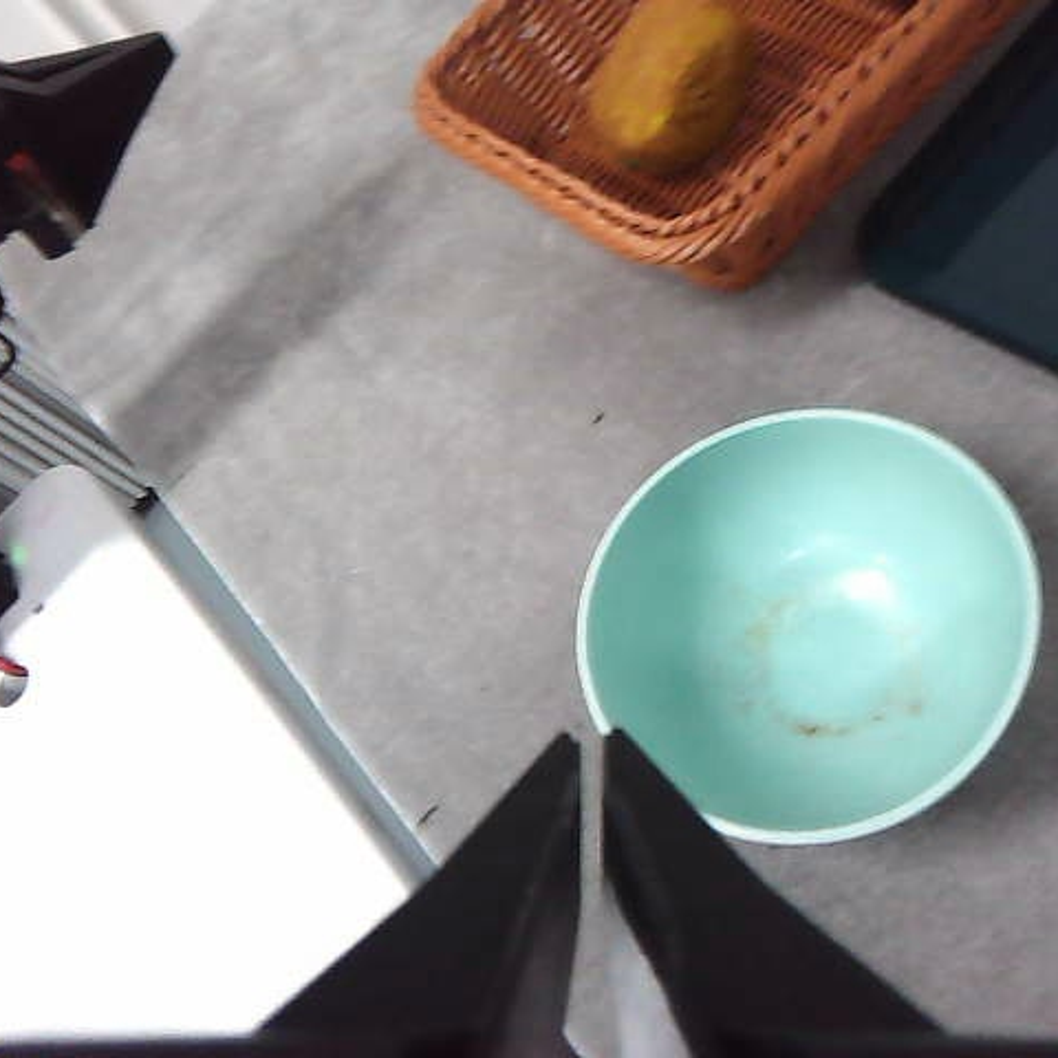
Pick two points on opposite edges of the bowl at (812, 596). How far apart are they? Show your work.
Real span ≈ 11.7 cm
Edges: (650, 479), (981, 760)
Apparent span = √((981 − 650)² + (760 − 479)²) = 434 px
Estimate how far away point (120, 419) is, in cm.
49.7
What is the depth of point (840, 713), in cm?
29.7
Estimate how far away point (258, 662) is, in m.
0.399
